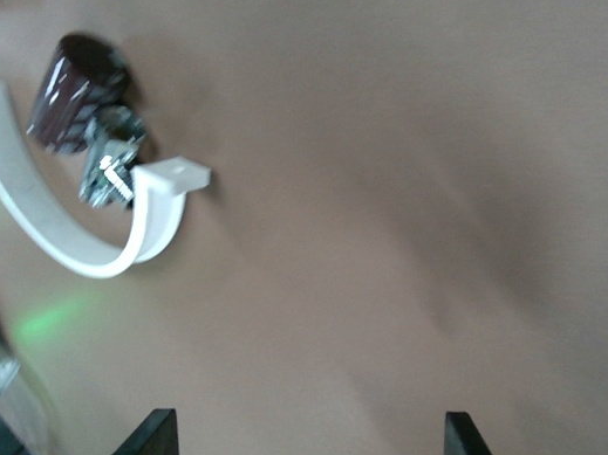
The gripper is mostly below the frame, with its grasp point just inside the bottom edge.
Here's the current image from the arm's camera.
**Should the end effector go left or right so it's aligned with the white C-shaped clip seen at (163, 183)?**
Left.

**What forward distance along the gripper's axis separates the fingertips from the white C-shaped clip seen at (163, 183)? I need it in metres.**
0.046m.

